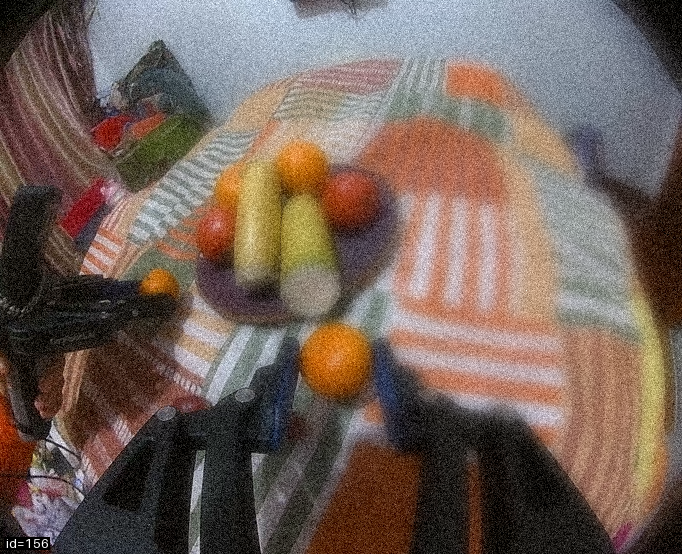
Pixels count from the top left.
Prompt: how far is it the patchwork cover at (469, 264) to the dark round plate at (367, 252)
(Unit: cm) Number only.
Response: 7.5

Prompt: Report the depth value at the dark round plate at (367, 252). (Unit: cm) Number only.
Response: 18.5

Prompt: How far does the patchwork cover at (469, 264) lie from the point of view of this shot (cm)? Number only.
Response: 16.9

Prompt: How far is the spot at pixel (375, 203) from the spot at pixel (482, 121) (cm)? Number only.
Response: 26.6

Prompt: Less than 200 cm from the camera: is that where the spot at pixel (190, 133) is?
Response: Yes

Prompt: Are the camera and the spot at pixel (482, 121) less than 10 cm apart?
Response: No

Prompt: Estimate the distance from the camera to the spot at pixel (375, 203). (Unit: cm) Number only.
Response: 20.0

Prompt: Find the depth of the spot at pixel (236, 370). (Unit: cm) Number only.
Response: 16.2

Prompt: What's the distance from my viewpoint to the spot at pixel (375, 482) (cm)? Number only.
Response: 10.2

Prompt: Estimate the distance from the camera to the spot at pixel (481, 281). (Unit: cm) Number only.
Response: 16.1

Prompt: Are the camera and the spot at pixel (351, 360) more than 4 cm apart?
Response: Yes

